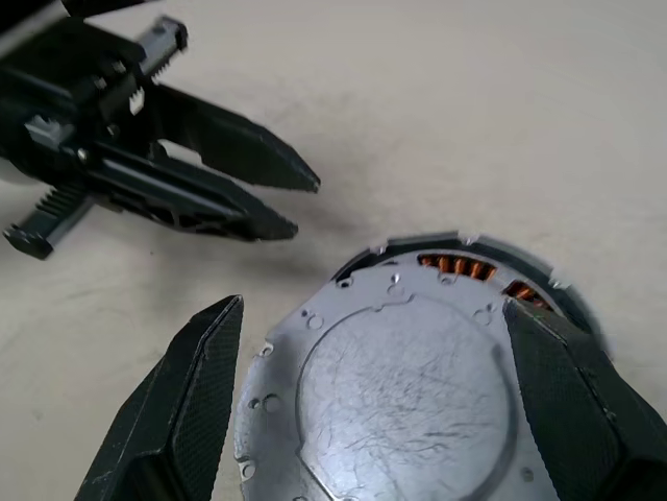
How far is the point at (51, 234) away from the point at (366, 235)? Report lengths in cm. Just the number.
12.0
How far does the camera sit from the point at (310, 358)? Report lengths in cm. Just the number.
10.2
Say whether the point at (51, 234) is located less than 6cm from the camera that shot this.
no
